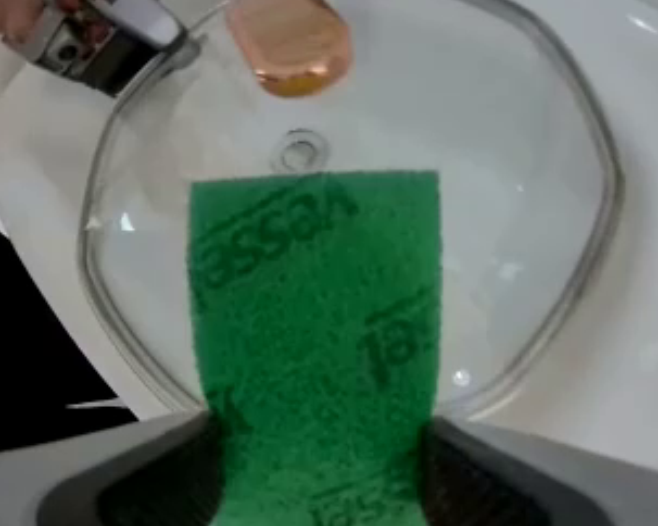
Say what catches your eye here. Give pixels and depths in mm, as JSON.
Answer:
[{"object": "green sponge", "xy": [318, 351], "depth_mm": 94}, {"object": "lid", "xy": [539, 155], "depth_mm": 150}]

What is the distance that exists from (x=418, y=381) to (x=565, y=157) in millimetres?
143

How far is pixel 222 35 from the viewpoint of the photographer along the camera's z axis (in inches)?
8.02

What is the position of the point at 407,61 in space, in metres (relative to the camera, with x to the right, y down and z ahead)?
(0.049, -0.124, 0.179)

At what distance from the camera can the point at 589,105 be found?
145 millimetres

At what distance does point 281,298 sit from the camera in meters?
0.09

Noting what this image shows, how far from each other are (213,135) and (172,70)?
7.7cm

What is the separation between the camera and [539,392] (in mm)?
130

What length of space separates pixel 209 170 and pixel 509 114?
0.18m

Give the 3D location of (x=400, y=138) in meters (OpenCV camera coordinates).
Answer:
(0.040, -0.069, 0.171)

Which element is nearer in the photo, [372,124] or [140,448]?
[140,448]

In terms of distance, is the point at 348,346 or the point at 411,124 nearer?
the point at 348,346

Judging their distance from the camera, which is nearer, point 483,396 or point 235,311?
point 235,311

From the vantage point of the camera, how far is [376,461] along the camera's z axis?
0.09m

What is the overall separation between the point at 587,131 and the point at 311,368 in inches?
7.34

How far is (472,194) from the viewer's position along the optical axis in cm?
15.6

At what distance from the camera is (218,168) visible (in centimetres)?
18.9

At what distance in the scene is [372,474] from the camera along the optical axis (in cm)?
9.4
